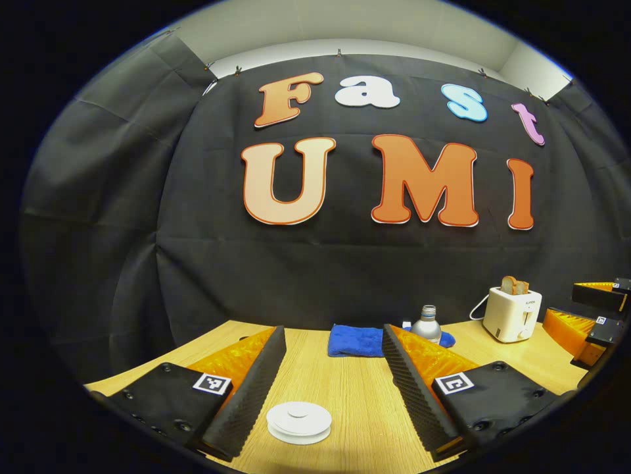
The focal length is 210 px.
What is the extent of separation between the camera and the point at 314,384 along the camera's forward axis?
328mm

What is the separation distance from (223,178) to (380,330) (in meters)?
0.761

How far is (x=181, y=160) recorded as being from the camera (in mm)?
679

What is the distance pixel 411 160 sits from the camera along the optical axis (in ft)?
1.833

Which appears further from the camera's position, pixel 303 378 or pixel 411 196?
pixel 411 196

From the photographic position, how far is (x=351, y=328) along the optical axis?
1.842ft

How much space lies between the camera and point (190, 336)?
2.041 feet

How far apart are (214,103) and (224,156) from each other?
39.5 centimetres

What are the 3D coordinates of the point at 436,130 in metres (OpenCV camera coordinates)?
(0.405, -0.421, 0.545)

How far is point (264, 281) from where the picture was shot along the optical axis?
2.101 ft

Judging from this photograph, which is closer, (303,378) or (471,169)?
(303,378)

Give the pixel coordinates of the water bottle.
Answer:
[427, 324]

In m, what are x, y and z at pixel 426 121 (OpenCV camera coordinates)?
(0.374, -0.460, 0.553)

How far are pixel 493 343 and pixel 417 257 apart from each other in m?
0.405

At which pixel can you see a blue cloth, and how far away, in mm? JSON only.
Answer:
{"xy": [356, 342], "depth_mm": 479}

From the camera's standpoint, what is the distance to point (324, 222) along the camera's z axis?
62.1 cm

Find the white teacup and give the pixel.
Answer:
(300, 423)

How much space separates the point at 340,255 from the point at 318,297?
0.164 meters

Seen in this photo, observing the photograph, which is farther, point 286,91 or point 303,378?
point 286,91

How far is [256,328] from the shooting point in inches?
24.11

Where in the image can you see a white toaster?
(513, 313)

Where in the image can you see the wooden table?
(356,401)
